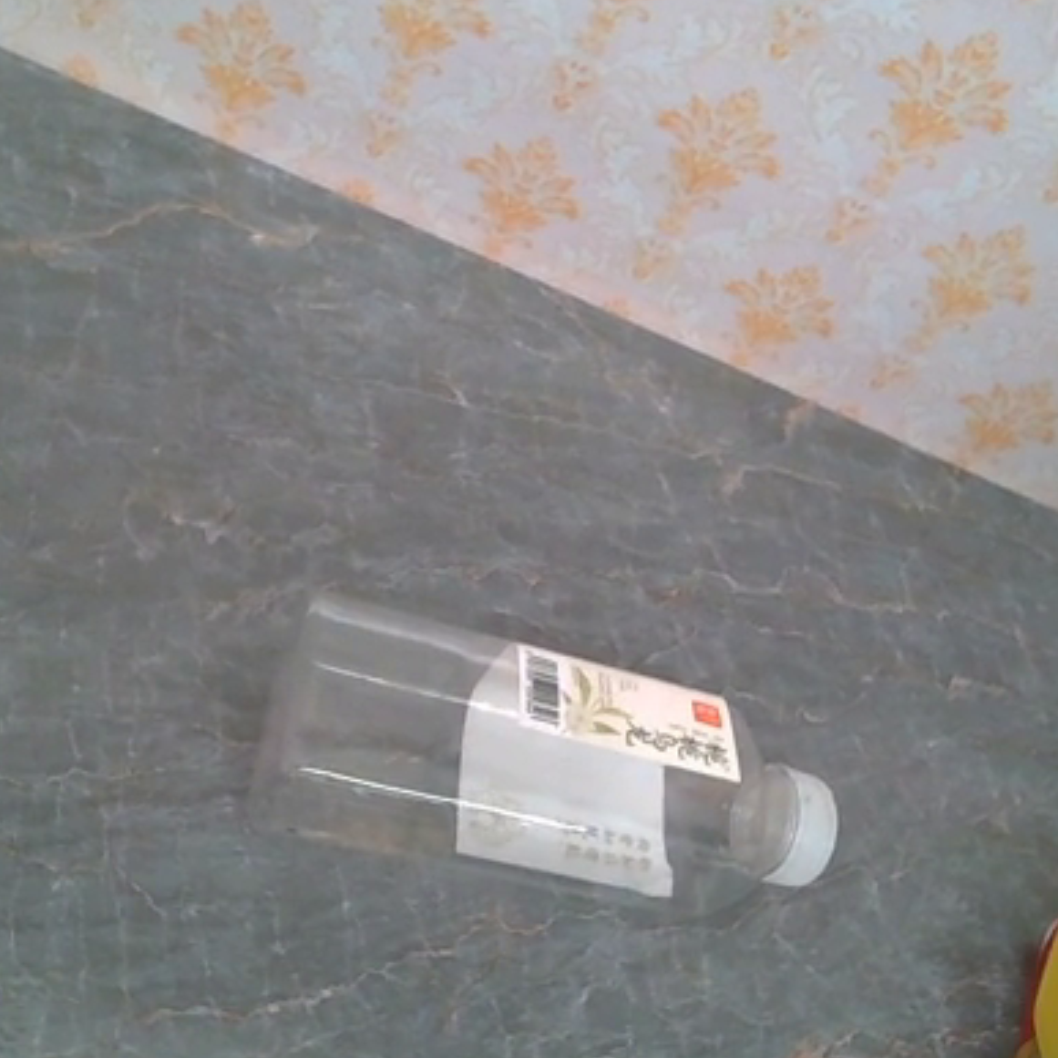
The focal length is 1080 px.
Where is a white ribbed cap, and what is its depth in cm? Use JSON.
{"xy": [818, 816], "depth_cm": 36.4}
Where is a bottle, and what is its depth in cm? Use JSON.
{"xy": [416, 739], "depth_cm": 31.7}
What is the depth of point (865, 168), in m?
0.48
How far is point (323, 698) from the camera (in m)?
0.31
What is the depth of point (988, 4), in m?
0.42
